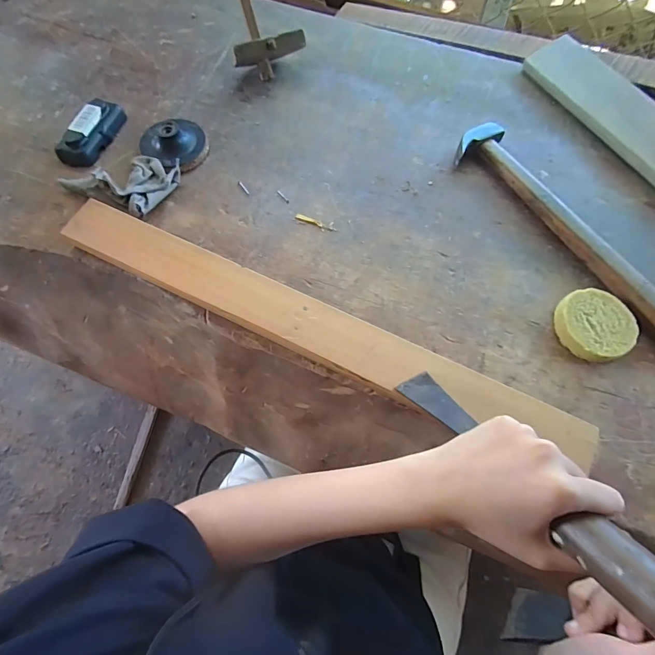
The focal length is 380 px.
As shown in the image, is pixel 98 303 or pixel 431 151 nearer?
pixel 98 303

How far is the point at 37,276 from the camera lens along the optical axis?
0.469m

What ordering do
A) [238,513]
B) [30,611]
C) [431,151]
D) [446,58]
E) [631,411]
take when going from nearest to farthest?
[30,611]
[238,513]
[631,411]
[431,151]
[446,58]

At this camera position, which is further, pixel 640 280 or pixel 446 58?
pixel 446 58

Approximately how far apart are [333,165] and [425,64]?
9.31 inches

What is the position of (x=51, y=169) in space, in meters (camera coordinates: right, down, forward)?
(-0.360, -0.207, 0.490)

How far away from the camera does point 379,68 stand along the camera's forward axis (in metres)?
0.564

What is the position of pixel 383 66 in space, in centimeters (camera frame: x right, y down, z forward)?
(8.5, -39.3, 56.6)

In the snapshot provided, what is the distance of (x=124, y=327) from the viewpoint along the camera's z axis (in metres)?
0.471

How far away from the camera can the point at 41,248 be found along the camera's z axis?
1.488 ft

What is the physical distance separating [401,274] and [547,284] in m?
0.167

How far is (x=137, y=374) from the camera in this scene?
0.512 metres

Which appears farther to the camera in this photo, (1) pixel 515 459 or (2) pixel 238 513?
(2) pixel 238 513

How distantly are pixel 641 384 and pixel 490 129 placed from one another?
1.154ft

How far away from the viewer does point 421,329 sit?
1.360ft

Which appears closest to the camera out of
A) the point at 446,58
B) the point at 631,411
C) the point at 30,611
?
the point at 30,611

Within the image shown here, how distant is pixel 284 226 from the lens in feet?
1.527

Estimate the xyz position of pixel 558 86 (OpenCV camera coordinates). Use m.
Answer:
(0.325, -0.339, 0.528)

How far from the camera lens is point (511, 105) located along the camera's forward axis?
0.533 meters

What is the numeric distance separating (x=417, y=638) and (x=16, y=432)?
3.848 ft

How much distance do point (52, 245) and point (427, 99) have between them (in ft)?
1.748

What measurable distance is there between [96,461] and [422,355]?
1032mm

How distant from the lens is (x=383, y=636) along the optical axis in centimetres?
30.5
